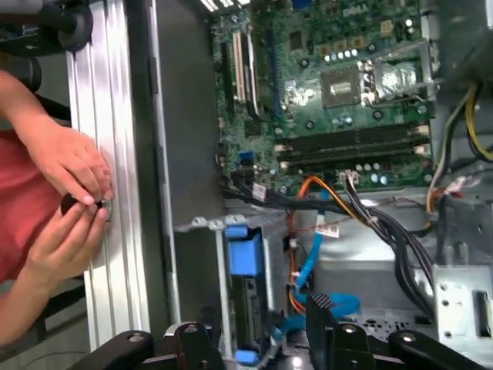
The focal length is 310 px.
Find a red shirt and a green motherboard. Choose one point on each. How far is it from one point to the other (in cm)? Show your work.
Red shirt: pixel (29, 200), depth ~ 63.6 cm
Green motherboard: pixel (322, 98), depth ~ 35.7 cm
Gap across the image ~ 55.8 cm
Depth gap = 63.6 - 35.7 = 27.9 cm
Total distance = sqrt(gap across the image**2 + depth gap**2) = sqrt(55.8**2 + 27.9**2) = 62.4 cm
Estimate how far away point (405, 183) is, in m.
0.329
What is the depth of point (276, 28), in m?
0.376
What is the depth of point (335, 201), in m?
0.310
